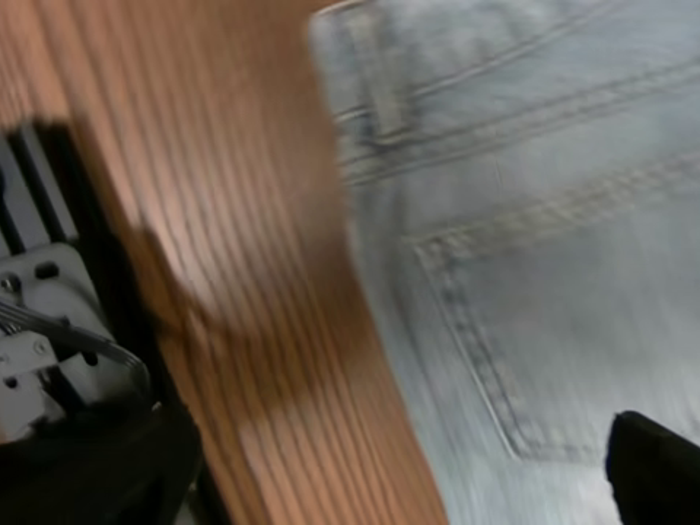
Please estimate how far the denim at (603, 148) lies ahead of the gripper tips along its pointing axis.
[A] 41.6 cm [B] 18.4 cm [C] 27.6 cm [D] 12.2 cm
[D] 12.2 cm
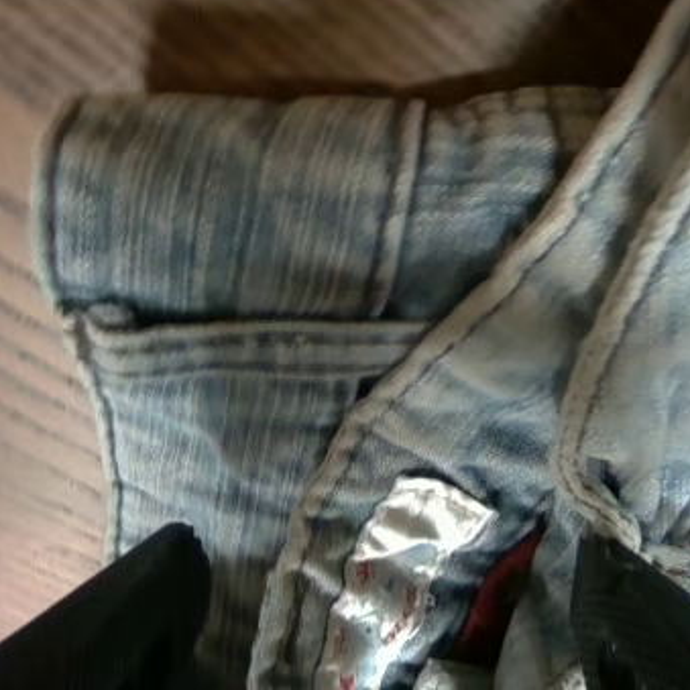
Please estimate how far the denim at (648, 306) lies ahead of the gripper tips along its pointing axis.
0.8 cm
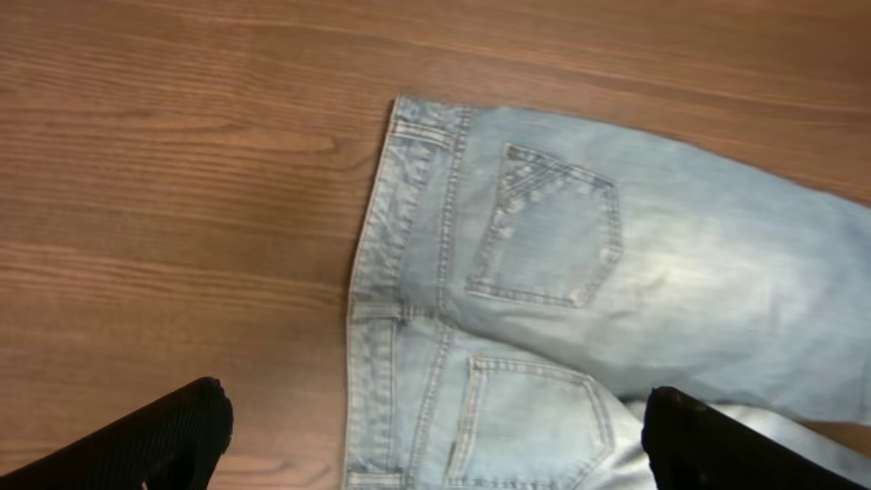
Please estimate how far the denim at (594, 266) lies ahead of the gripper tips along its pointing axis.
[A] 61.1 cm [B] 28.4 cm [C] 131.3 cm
[B] 28.4 cm
